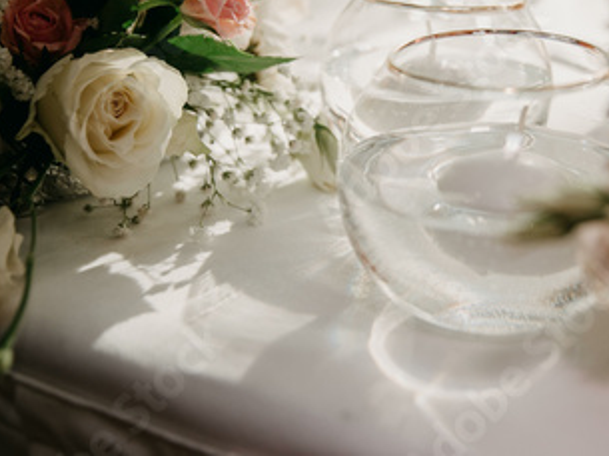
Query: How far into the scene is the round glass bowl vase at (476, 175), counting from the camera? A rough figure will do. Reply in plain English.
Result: About 52 cm.
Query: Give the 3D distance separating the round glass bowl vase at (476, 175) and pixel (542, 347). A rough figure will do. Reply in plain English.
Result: About 7 cm, straight-line.
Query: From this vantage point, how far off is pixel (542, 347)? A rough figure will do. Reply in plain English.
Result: Somewhere near 51 cm.
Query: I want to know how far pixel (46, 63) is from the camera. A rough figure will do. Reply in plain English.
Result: About 57 cm.
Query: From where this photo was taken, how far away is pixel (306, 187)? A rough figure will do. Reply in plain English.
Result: It's 66 cm away.
